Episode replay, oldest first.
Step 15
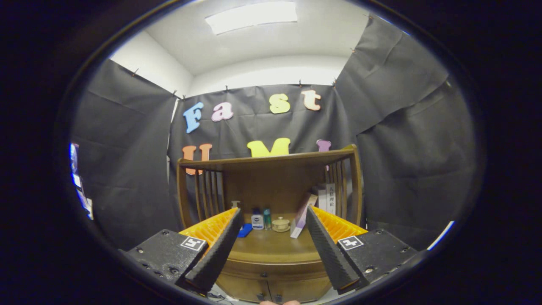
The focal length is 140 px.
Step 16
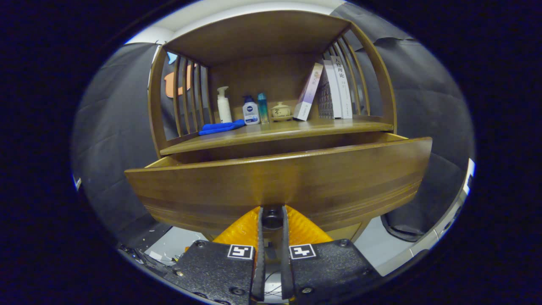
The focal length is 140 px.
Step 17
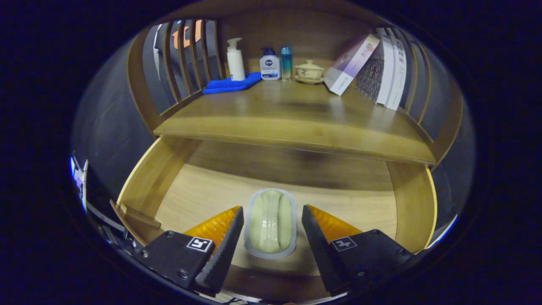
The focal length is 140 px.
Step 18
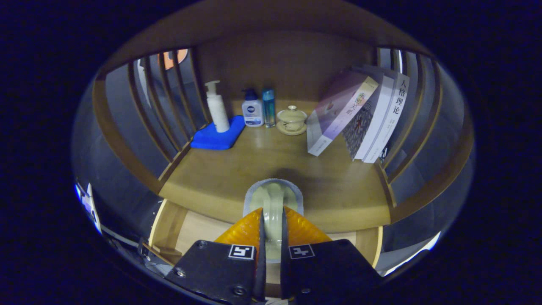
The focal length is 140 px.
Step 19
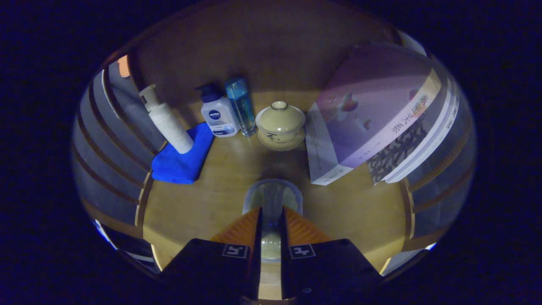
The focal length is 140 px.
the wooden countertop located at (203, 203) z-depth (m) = 0.190
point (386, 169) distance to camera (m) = 0.154
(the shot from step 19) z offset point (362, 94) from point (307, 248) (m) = 0.054
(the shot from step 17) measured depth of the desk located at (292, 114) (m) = 0.192
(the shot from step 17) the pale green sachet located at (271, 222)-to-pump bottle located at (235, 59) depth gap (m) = 0.124
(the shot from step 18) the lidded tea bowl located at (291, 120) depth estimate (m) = 0.343
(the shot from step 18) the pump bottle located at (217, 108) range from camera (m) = 0.341
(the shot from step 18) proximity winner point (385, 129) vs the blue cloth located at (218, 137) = point (385, 129)
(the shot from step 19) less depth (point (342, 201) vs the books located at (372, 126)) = books located at (372, 126)
